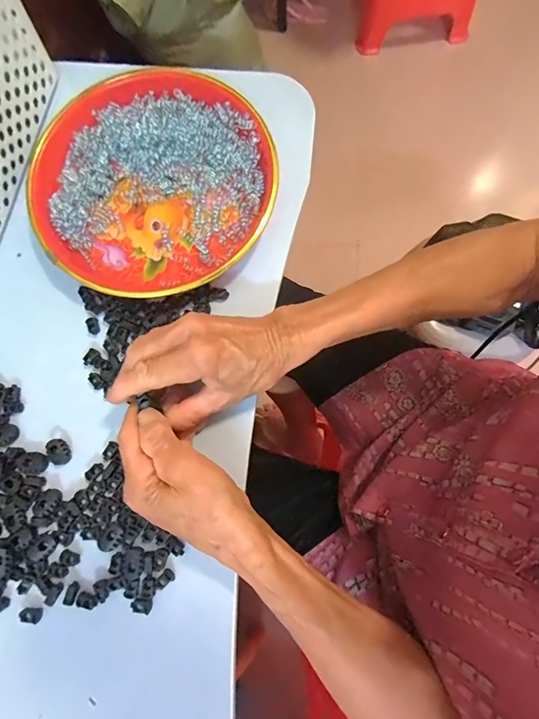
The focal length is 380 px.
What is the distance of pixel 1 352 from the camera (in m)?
0.339

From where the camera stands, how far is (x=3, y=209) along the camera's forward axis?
0.350m

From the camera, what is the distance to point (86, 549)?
0.975ft

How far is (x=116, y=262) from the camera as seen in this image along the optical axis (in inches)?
13.66

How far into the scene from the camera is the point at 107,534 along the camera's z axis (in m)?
0.294

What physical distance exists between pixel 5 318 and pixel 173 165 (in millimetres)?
211

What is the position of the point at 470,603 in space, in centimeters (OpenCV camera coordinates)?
(13.1, 15.9, 24.5)

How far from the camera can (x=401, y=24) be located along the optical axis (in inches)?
52.71

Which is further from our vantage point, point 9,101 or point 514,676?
point 9,101

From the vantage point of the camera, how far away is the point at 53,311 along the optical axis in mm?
346

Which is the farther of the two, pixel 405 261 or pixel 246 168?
pixel 246 168

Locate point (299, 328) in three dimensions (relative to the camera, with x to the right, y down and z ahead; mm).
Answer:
(23, -24, 292)

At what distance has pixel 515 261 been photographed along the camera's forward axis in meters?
0.286

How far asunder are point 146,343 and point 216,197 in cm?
16.4

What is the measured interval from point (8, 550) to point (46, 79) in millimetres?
432

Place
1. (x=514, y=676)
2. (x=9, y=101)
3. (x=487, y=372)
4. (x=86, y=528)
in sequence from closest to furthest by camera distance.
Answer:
(x=514, y=676) → (x=86, y=528) → (x=9, y=101) → (x=487, y=372)

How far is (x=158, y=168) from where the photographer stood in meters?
0.353

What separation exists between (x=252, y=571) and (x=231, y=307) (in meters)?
0.211

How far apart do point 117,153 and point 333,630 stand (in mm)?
434

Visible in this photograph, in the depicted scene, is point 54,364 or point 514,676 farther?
point 54,364

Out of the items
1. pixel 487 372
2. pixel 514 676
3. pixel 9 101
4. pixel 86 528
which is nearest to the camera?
pixel 514 676

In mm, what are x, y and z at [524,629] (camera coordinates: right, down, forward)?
(137, 145, 201)
